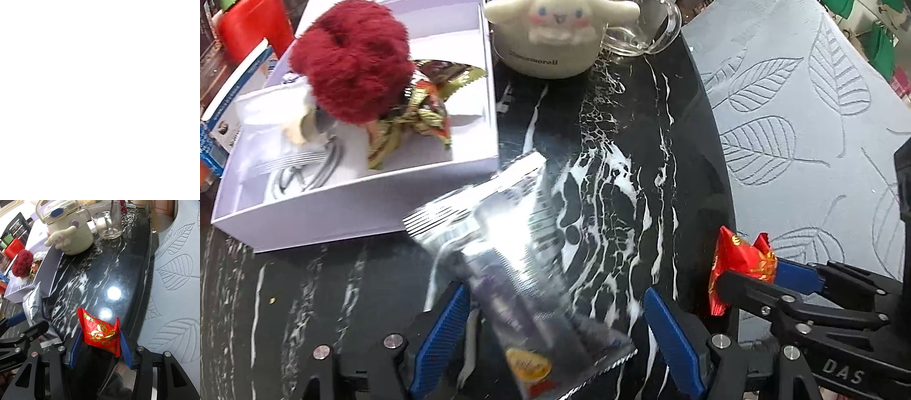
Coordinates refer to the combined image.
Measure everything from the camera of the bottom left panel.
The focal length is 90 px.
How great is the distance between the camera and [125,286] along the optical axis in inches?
6.49

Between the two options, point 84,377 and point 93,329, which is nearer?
point 93,329

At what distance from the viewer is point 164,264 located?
20.2 centimetres

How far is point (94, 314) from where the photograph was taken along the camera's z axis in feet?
0.524

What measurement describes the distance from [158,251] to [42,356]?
0.368 meters

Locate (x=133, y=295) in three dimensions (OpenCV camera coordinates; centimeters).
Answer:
(5.8, -0.8, 15.6)

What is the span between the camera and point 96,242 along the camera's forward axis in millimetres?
239

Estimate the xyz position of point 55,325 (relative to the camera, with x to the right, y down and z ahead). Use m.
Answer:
(-0.089, 0.050, 0.171)

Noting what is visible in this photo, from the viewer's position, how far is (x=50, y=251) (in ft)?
0.652

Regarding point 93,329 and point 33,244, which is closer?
point 93,329

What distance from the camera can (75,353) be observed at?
0.237 ft

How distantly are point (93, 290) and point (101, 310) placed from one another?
0.044 metres

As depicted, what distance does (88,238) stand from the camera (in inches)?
7.87

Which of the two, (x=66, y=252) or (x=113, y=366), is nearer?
(x=113, y=366)

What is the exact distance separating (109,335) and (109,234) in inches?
9.94

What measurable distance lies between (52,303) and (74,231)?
0.520 feet

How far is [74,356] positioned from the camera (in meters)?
0.069

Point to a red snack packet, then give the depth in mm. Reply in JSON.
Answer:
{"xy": [101, 332], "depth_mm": 98}
